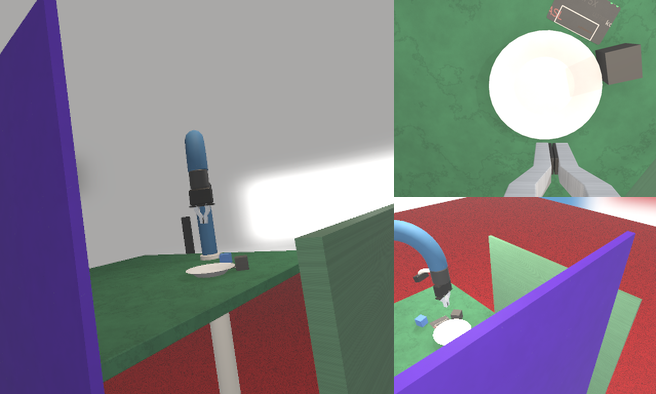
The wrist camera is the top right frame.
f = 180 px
Q1. Estimate how far from the lens the card at column 585, row 16 is. Report lengths in inches. Tell me briefly.
A1. Roughly 10.0 inches from the viewpoint.

Q2. How far off is the plate at column 545, row 84 from whoever took this picture? Report lengths in inches. Tell me briefly.
A2. The depth is 11.2 inches.

Q3. Is the point at column 461, row 100 located more distant from the camera compared to the point at column 606, row 78?
A3. yes

Q4. Depth-wise, which is further back, the block at column 619, row 63 or the point at column 451, row 89? Tell me briefly.
A4. The point at column 451, row 89 is the more distant one.

Q5. what depth is the point at column 528, row 81 at
Report lengths in inches. Tell me briefly.
A5. Looks like 11.3 inches.

Q6. Let me know the depth of the point at column 407, row 164. Report lengths in inches. Tell me briefly.
A6. The camera is 14.2 inches from the point at column 407, row 164.

Q7. Next, the distance between the card at column 585, row 16 and the block at column 619, row 63. Report lengths in inches. Tell me briefly.
A7. Around 3.2 inches, point to point.

Q8. Give me the range from the camera to the point at column 591, row 100. Report lengths in inches. Tell me briefly.
A8. Its depth is about 10.8 inches.

